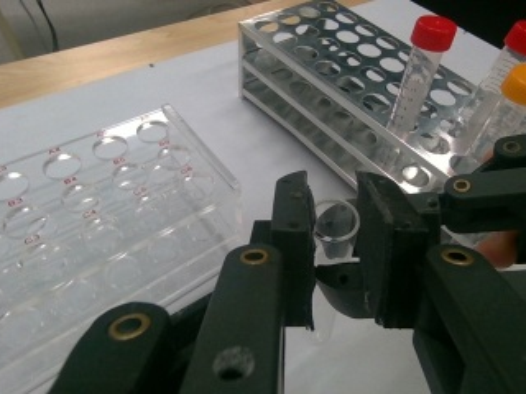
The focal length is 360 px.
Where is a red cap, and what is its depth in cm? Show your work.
Pixel: (434, 28)
Opposite edges: (415, 27), (452, 39)
Size in pixels = sqrt((452 - 415)^2 + (39 - 27)^2) = 39 px
True size: about 2.0 cm
Distance from the camera = focal length * true size / size in pixels = 360 * 2.0 / 39 = 18.5 cm
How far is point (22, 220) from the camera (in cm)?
15.7
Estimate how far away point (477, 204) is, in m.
0.107
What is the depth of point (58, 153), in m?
0.181
